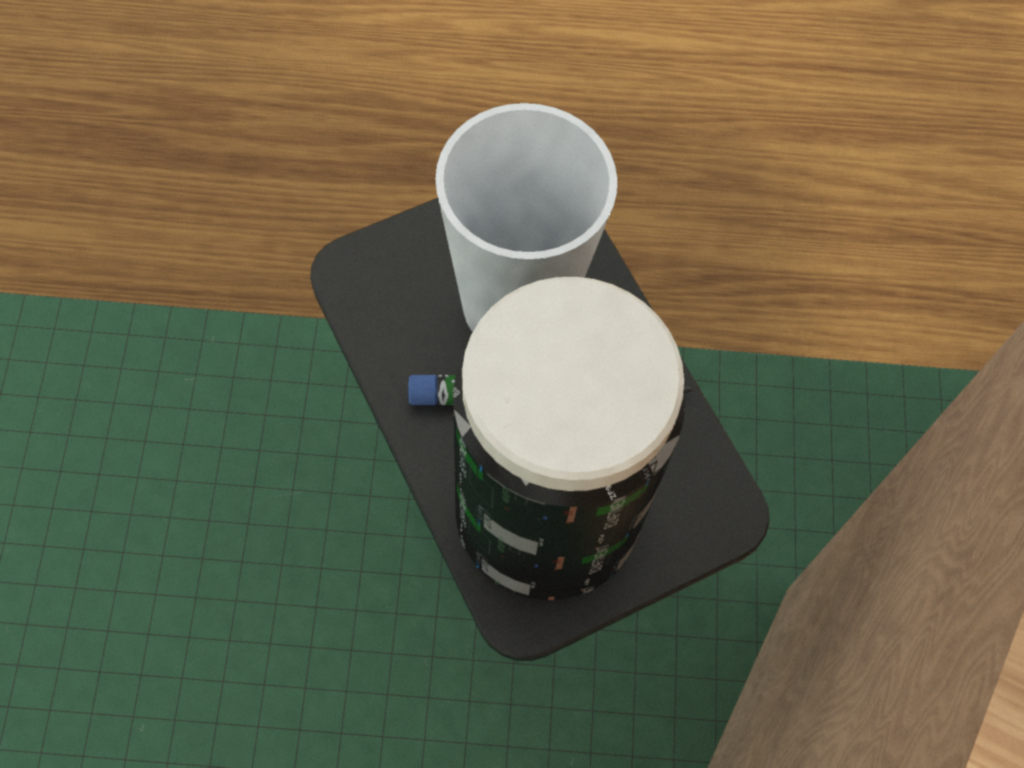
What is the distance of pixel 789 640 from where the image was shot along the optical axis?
625 mm

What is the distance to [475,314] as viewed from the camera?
0.589 meters

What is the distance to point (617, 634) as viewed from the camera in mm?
731

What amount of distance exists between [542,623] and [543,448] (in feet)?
0.509

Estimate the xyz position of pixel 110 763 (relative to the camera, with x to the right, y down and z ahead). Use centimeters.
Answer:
(-21.1, 19.9, 69.5)

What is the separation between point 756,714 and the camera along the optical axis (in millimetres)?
612

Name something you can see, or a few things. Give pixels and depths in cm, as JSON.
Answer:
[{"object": "jar", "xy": [562, 434], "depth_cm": 43.5}]

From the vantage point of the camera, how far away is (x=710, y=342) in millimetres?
1528

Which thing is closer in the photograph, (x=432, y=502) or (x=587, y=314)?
(x=587, y=314)

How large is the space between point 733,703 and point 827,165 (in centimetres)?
104.7

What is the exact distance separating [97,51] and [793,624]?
1.324 m

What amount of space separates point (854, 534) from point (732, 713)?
0.175 m

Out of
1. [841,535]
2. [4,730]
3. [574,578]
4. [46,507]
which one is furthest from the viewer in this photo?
[46,507]

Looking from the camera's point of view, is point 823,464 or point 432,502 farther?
point 823,464

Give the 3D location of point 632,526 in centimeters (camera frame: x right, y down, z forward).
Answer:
(4.6, 5.4, 50.4)

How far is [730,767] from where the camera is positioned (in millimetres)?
612

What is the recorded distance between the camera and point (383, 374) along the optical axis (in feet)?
1.997

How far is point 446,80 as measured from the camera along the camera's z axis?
5.446 feet
